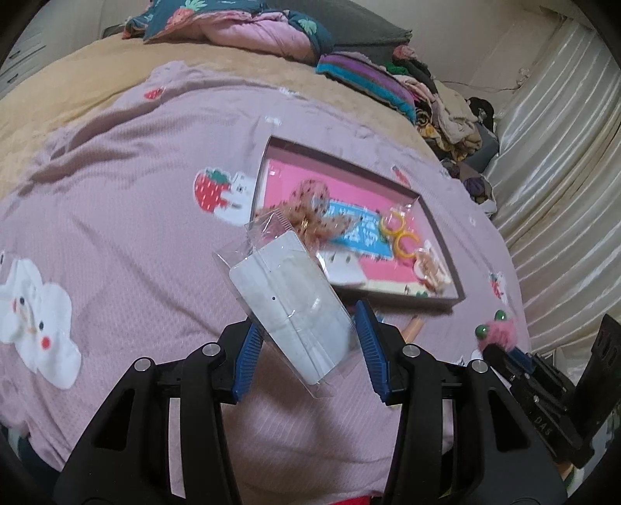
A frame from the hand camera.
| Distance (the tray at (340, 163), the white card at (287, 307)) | 319mm |
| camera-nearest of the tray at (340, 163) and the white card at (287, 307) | The white card |
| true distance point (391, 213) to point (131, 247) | 330mm |
